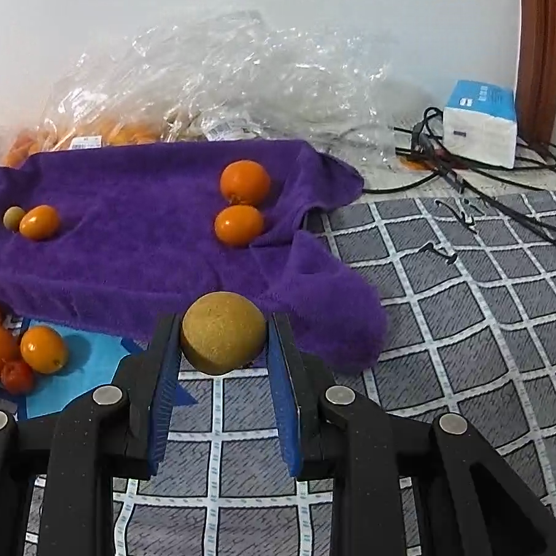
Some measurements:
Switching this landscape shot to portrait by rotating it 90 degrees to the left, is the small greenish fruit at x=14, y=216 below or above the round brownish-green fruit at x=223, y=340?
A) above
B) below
B
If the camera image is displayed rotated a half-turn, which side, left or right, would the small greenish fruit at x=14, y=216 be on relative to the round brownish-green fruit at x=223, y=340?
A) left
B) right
B
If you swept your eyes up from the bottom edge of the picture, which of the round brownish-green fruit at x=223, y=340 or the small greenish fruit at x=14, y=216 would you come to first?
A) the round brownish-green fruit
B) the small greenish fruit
A
